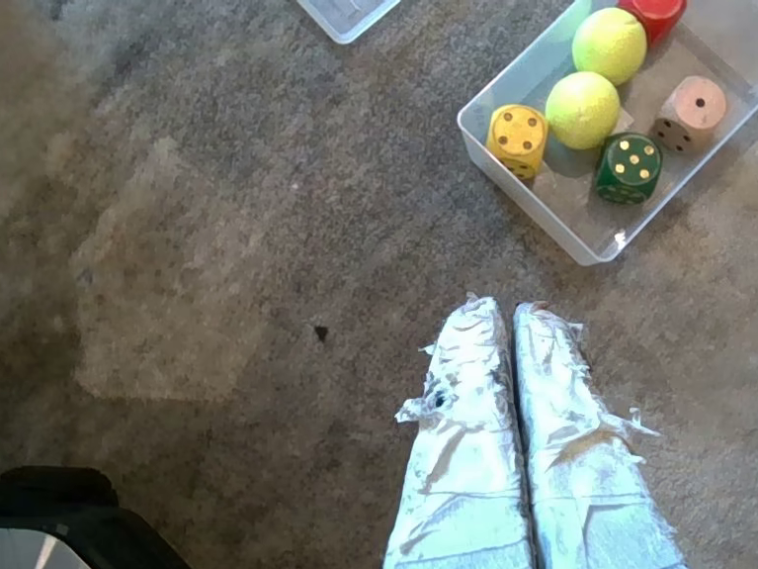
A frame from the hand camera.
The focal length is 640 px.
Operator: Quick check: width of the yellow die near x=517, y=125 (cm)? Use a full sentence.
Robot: Width-wise, the yellow die near x=517, y=125 comes in at 5.0 centimeters.
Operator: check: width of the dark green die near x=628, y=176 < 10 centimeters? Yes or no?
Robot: yes
